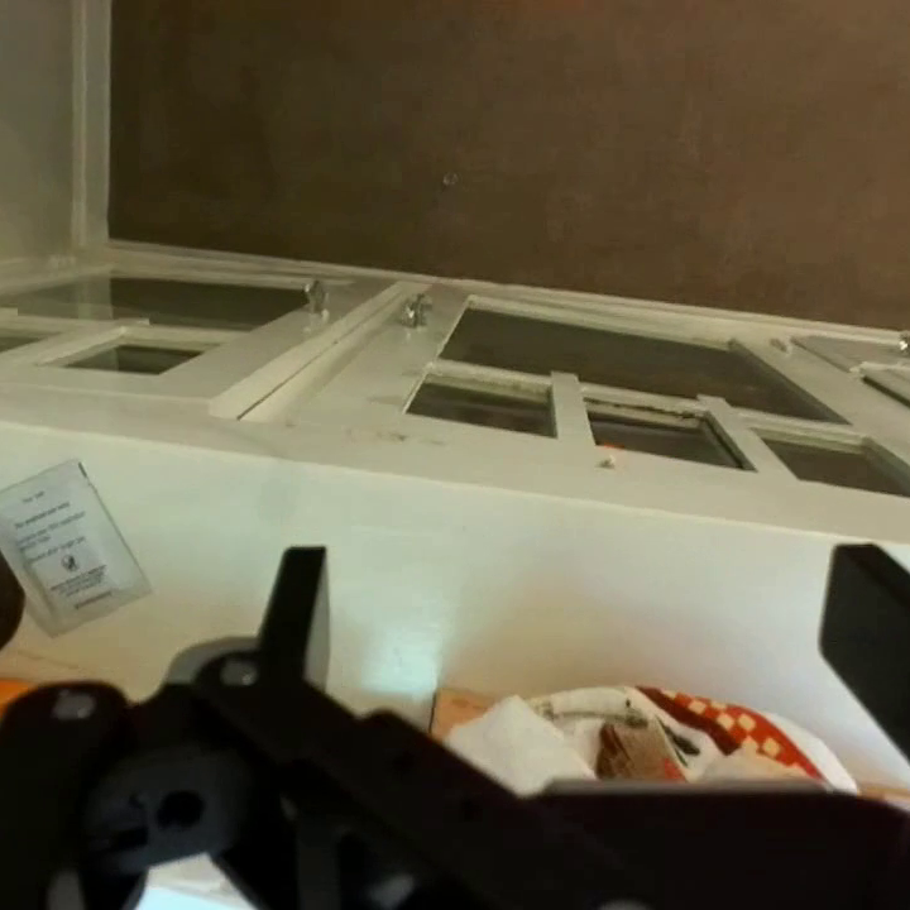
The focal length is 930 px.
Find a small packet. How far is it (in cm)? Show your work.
Pixel: (51, 526)
Edges: (28, 480), (100, 616)
Size in the image = sqrt((100 - 28)^2 + (616 - 480)^2) = 154 px
True size ≈ 7.9 cm
Depth = focal length * true size / size in the image = 930 * 7.9 / 154 = 47.7 cm
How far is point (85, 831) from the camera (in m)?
0.09
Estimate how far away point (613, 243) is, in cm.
142.0
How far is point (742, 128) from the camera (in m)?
1.35
